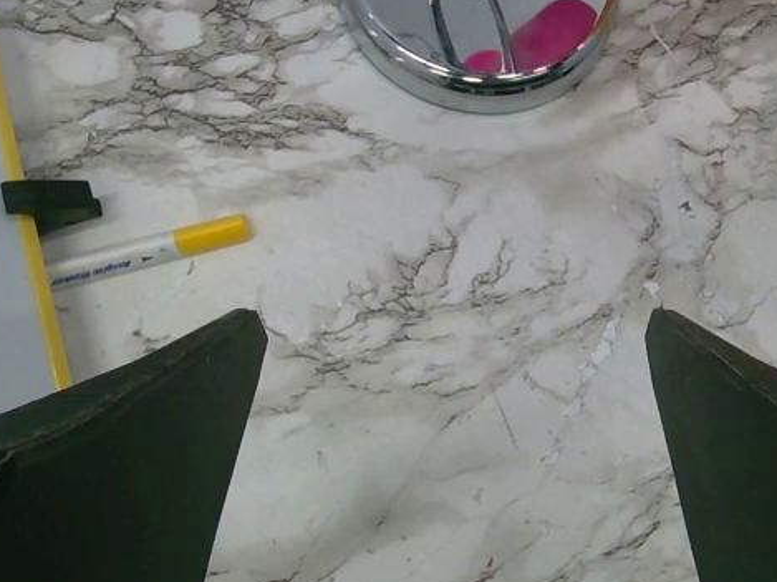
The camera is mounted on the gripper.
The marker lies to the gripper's left.
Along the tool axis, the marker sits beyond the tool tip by 10 centimeters.
